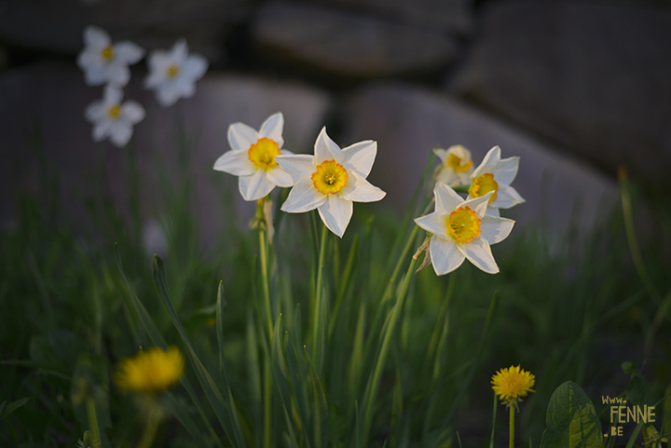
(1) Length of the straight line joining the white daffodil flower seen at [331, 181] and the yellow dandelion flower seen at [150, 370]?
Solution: approximately 168 millimeters
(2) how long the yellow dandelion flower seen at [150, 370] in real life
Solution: approximately 36 millimeters
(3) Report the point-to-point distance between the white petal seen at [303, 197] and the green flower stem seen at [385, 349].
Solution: approximately 147 millimeters
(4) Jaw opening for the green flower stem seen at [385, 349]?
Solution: approximately 5 millimeters
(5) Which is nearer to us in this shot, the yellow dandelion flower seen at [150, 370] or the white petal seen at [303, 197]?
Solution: the yellow dandelion flower
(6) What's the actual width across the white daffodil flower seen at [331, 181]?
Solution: approximately 73 millimeters
